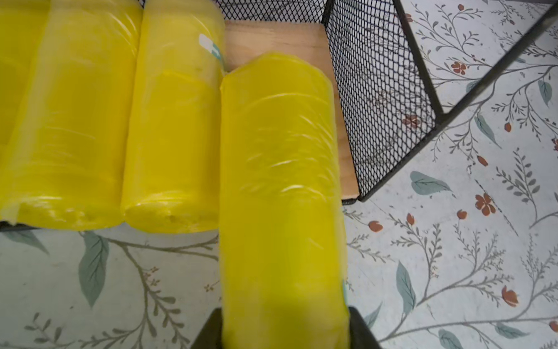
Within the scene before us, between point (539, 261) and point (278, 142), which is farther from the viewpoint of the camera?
point (539, 261)

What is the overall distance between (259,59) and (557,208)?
0.245 m

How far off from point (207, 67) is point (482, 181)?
208 mm

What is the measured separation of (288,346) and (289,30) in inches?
8.60

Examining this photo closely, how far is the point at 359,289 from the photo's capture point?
16.8 cm

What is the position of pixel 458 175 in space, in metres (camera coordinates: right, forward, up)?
(0.135, 0.204, 0.000)

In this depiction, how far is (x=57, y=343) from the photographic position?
147 mm

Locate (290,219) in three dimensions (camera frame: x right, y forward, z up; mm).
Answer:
(3, 85, -13)

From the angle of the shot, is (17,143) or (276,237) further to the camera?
(17,143)

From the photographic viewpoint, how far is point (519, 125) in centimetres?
22.9

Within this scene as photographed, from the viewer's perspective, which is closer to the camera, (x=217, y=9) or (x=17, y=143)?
(x=17, y=143)

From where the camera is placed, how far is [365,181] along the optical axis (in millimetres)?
192

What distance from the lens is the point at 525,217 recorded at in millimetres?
195

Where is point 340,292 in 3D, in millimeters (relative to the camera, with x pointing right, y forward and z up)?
(19, 85, -34)

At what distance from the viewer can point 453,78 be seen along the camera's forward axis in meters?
0.242

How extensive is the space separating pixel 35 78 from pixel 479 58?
1.109ft

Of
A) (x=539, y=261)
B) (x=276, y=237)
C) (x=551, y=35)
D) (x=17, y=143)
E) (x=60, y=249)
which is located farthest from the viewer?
(x=551, y=35)

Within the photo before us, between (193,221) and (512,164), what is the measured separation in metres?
0.239

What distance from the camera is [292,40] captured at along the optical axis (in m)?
0.224

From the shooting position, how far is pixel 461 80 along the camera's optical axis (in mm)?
242

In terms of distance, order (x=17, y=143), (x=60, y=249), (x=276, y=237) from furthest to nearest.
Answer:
1. (x=60, y=249)
2. (x=17, y=143)
3. (x=276, y=237)

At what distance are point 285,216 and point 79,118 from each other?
0.113m

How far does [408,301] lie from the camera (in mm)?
167
